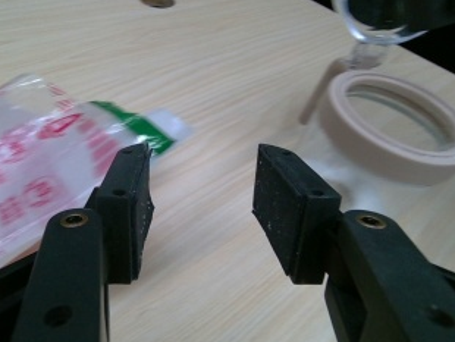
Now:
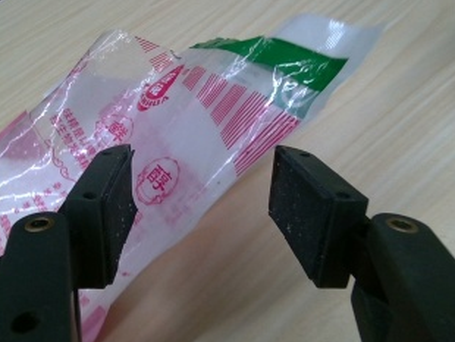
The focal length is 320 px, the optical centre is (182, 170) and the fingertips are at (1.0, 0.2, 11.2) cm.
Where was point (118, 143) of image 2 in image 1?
[15, 158]
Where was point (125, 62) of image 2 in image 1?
[35, 99]
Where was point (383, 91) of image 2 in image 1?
[217, 165]
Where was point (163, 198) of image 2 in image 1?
[42, 204]
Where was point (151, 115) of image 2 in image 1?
[48, 143]
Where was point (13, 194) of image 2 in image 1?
out of view
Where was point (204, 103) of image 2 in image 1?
[90, 145]
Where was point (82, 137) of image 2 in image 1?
out of view
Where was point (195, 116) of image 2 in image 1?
[81, 152]
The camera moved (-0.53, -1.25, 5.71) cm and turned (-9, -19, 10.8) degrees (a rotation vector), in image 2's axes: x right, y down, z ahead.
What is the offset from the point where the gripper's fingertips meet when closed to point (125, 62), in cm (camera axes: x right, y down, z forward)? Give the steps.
Same point in image 1: (35, 99)
Lens distortion: small
Without the rotation = (35, 99) rotated by (9, 19, -10.8) degrees = (132, 72)
Parallax in y = 72 - 62 = 10 px
Pixels from centre = 72 - 170 = -98 px
Depth = (focal length × move down - pixels from centre × move ahead) / parallax = (320 × (-1.25) - (-98) × 5.71) / 10 = (-400 - (-559.58)) / 10 = 159.58 / 10 = 16.0 cm
Right of the camera = (x - centre x) × depth / focal length = (125 - 182) × 16.0 / 320 = -2.9 cm
Down from the camera = (y - centre y) × depth / focal length = (62 - 170) × 16.0 / 320 = -5.4 cm
Offset = (right, down, depth) - fingertips = (-2.9, -5.4, 16.0) - (1.0, 0.2, 11.2) = (-3.9, -5.6, 4.8) cm
Between the fingers? no
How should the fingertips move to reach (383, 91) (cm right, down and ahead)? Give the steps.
Same point in image 1: (217, 165)
Lens distortion: small
Without the rotation = (217, 165) rotated by (9, 19, -10.8) degrees = (327, 93)
Parallax in x = 327 - 383 = -56 px
Pixels from centre = 327 - 182 = 145 px
Depth = (focal length × move right - pixels from centre × move ahead) / parallax = (320 × (-0.53) - 145 × 5.71) / (-56) = (-169.6 - 827.95) / (-56) = -997.55 / (-56) = 17.8 cm
Right of the camera ≈ 11.4 cm
Down from the camera ≈ -4.4 cm
Offset = (right, down, depth) - fingertips = (11.4, -4.4, 17.8) - (1.0, 0.2, 11.2) = (10.4, -4.6, 6.6) cm
Between the fingers? no
